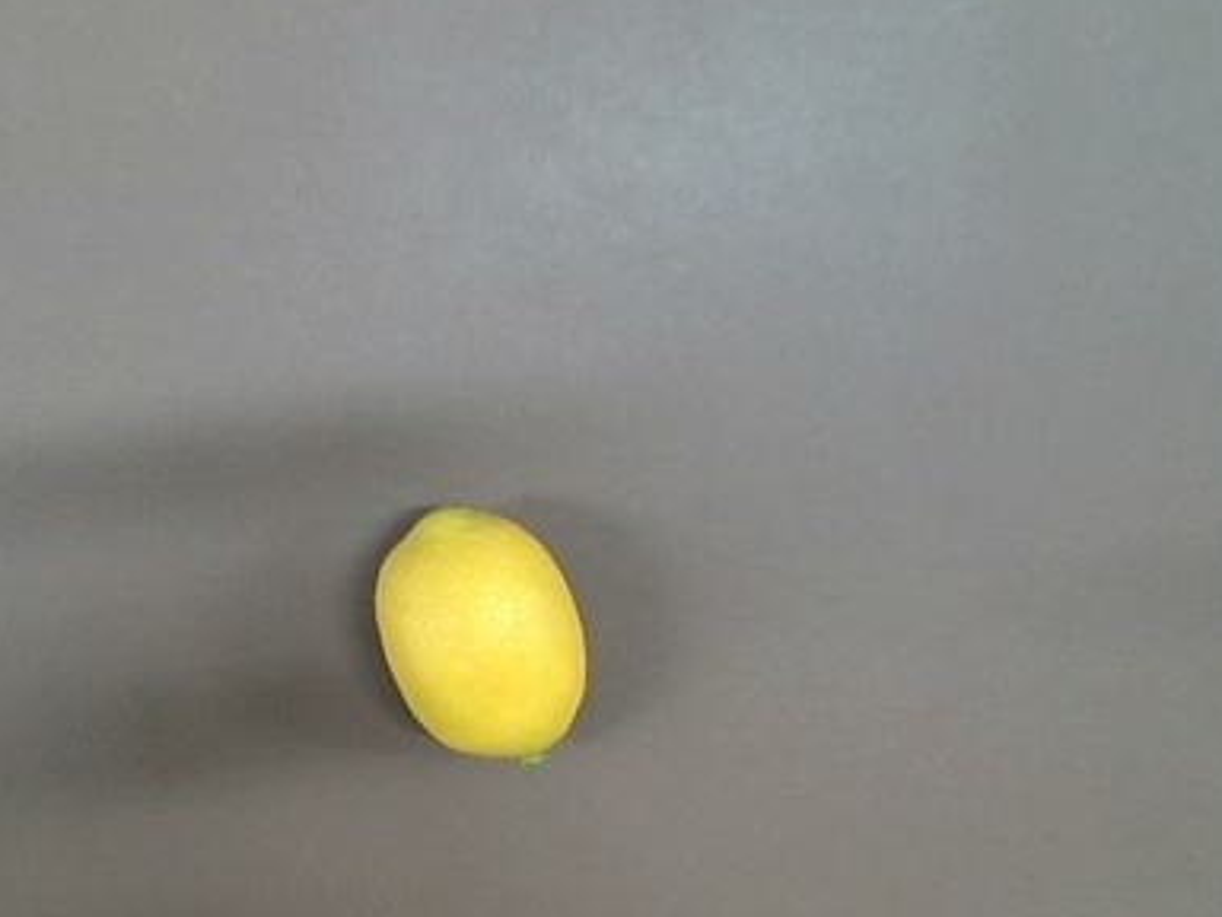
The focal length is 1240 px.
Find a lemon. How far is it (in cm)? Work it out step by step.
Position in the image: (482, 632)
Opposite edges: (482, 511), (482, 756)
Apparent size = 756 - 511 = 245 px
Physical size ~ 8.0 cm
Distance = focal length * physical size / apparent size = 1240 * 8.0 / 245 = 40.5 cm
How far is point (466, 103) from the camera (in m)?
0.405
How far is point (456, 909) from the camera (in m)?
0.464
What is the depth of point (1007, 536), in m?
0.430
